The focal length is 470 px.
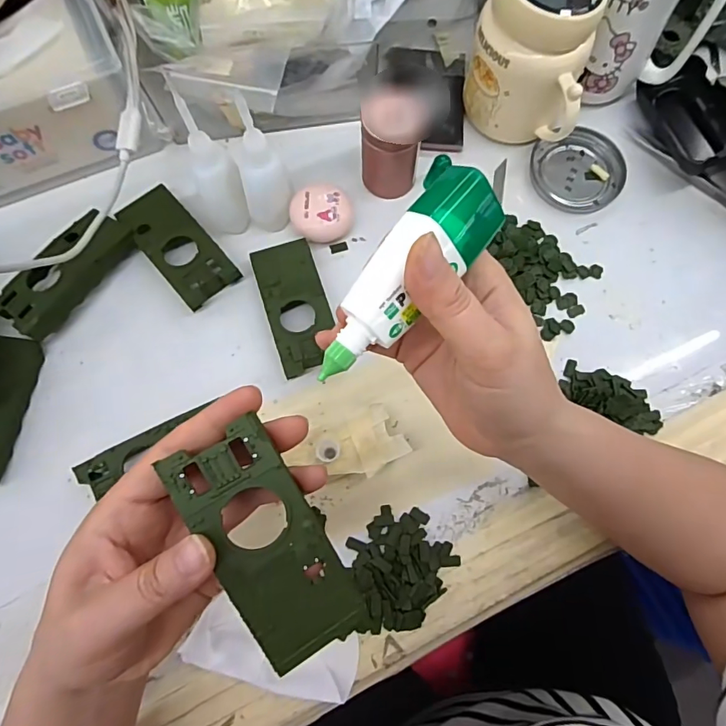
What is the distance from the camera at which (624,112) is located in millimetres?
413

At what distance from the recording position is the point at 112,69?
34.5cm

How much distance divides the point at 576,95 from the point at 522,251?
0.111 metres

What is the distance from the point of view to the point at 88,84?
1.118ft

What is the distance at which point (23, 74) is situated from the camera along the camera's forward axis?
0.343 metres

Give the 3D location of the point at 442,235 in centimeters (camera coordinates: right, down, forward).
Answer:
(3.1, -4.9, 18.1)

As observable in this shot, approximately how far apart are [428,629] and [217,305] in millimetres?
277

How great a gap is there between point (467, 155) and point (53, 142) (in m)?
0.323

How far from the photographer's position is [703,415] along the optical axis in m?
0.333

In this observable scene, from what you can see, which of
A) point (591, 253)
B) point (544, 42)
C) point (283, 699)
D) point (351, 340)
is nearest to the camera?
point (351, 340)

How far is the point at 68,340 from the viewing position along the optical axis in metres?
0.365

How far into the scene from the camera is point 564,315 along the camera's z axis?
363 millimetres

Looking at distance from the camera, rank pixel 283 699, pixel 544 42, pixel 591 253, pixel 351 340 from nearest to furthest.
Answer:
pixel 351 340 → pixel 283 699 → pixel 544 42 → pixel 591 253

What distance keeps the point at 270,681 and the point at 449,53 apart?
515mm

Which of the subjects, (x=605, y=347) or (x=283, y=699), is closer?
(x=283, y=699)

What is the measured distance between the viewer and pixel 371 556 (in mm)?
312

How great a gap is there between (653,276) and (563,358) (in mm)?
108

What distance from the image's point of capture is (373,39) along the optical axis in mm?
357

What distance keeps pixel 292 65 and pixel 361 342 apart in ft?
0.932

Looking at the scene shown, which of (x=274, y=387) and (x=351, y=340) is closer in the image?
(x=351, y=340)

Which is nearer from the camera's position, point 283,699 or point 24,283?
point 283,699

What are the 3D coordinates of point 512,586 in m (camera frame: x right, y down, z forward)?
(0.102, 0.152, 0.306)

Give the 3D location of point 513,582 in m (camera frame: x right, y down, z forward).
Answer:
(0.103, 0.149, 0.307)
